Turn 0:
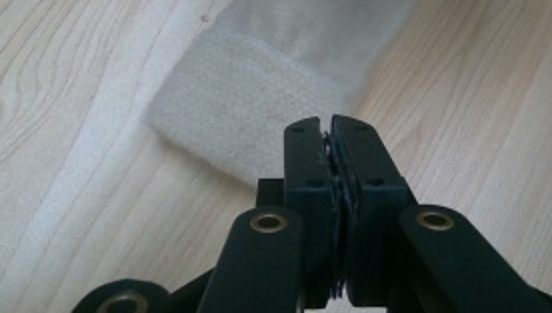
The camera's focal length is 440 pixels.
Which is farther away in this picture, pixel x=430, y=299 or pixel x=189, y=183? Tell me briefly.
Pixel x=189, y=183.
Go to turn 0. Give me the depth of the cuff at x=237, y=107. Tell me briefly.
Roughly 174 millimeters from the viewpoint.
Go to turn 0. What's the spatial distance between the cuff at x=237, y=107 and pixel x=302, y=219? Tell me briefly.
Somewhere around 102 millimeters.
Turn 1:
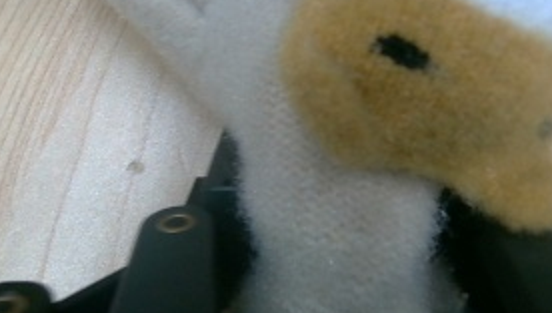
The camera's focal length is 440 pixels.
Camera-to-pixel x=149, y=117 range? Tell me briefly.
117 millimeters or so.
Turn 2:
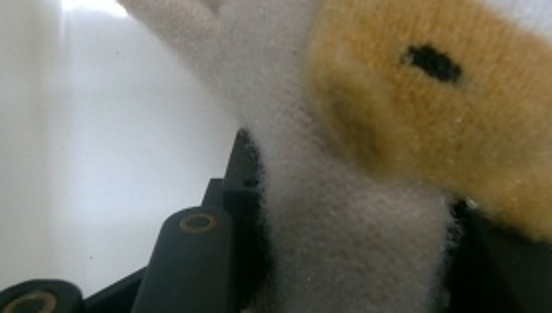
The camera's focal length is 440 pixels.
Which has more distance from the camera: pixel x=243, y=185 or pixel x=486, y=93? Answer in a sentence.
The more distant is pixel x=243, y=185.
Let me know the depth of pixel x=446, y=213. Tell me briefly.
Estimated at 70 millimeters.
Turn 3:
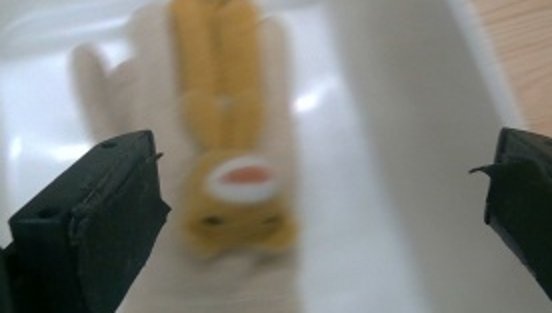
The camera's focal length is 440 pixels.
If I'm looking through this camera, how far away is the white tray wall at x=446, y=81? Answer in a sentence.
That's 251 millimeters.
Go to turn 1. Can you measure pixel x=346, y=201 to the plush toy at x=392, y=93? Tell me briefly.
Close to 18 millimeters.
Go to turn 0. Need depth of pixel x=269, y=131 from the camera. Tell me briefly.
Maybe 174 millimeters.
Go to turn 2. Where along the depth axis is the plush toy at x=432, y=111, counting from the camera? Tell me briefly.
Around 63 millimeters.
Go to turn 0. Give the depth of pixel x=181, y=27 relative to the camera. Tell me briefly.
About 207 millimeters from the camera.
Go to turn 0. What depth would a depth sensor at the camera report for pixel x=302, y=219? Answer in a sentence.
Pixel x=302, y=219 sits about 79 millimeters away.
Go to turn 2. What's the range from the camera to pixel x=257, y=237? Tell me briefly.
81 millimeters.
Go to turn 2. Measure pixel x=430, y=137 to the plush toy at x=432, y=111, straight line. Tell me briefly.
Roughly 4 millimeters.
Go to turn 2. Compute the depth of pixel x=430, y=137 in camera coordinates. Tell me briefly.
64 millimeters from the camera.
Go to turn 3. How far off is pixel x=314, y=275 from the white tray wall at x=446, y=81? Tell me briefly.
137 millimeters
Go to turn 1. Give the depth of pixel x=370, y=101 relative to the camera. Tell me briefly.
About 62 millimeters from the camera.
